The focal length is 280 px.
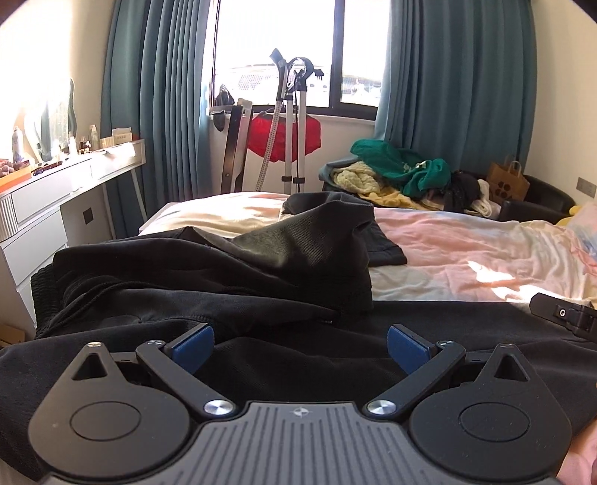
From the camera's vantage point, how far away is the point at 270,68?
157.5 centimetres

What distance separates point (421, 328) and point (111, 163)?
1550mm

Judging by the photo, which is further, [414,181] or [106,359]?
[414,181]

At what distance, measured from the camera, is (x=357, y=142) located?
149.3 centimetres

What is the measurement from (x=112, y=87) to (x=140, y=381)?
2122mm

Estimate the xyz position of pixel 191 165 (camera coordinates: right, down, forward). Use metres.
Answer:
(-0.701, -0.611, 1.604)

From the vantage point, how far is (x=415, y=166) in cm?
138.3

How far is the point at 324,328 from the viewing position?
10.92 inches

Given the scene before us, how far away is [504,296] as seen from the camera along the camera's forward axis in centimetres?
40.9

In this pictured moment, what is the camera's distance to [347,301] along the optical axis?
1.064ft

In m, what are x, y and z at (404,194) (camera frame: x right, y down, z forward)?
(0.551, -0.359, 1.398)

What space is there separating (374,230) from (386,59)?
4.652 ft

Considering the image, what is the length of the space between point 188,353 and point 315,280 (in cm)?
22.9

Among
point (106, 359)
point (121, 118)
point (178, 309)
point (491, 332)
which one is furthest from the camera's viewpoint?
point (121, 118)

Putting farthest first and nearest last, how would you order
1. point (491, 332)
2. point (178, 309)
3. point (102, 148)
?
1. point (102, 148)
2. point (491, 332)
3. point (178, 309)

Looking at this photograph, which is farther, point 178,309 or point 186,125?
point 186,125

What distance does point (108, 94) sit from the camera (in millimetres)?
1316

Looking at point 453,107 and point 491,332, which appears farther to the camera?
point 453,107

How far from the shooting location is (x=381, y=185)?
144.9cm

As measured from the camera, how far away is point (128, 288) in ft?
0.93

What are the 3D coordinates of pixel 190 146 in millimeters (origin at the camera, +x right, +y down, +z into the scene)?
(-704, -721, 1548)

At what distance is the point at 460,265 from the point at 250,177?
1342 millimetres

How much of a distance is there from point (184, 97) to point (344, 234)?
5.454ft
